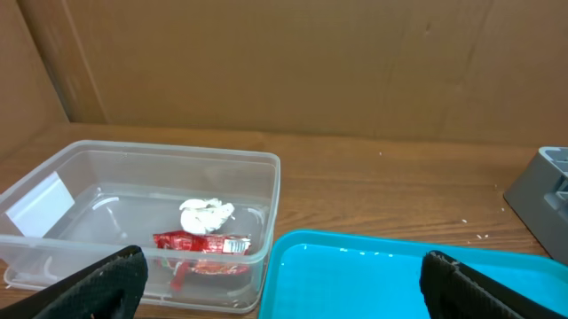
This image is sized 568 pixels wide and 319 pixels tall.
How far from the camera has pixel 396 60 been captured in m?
0.577

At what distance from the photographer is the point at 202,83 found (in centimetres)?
62.9

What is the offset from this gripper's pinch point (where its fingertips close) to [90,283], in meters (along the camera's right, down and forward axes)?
(-0.046, -0.004, -0.026)

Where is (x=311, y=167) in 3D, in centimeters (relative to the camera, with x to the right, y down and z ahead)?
(5.3, 1.3, 57.8)

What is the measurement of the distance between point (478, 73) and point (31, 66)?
37.02 inches

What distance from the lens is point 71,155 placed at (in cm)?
41.7

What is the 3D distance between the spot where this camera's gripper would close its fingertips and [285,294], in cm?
29.1

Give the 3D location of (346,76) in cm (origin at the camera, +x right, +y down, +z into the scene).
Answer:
(12.9, -17.5, 60.1)

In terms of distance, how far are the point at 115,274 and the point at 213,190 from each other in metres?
0.397

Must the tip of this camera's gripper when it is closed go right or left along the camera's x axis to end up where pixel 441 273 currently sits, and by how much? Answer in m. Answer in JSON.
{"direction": "right", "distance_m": 0.047}

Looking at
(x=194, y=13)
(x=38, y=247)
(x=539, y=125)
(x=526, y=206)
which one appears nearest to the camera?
(x=38, y=247)

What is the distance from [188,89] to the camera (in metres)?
0.639

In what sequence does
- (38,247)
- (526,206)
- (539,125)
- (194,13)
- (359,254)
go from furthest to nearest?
(539,125) > (194,13) > (526,206) > (359,254) > (38,247)

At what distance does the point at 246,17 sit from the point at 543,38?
1.855ft

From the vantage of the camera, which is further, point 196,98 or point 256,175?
point 196,98

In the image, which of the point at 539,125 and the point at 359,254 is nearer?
the point at 359,254

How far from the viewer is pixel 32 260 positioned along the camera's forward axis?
1.095ft

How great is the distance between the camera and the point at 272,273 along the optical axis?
1.201 ft

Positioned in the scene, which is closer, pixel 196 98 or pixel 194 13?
pixel 194 13

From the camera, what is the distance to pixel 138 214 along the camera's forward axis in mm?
452

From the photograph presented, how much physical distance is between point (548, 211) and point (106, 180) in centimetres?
69.4

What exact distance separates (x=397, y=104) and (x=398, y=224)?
0.955 feet

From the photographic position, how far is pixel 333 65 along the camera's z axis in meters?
0.589

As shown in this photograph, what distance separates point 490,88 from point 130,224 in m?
0.732

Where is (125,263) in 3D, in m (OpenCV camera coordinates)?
(-0.047, 0.030, 0.084)

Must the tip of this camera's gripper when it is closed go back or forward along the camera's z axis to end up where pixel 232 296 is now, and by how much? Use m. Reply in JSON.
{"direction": "forward", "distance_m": 0.249}

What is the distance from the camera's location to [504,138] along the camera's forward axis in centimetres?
66.9
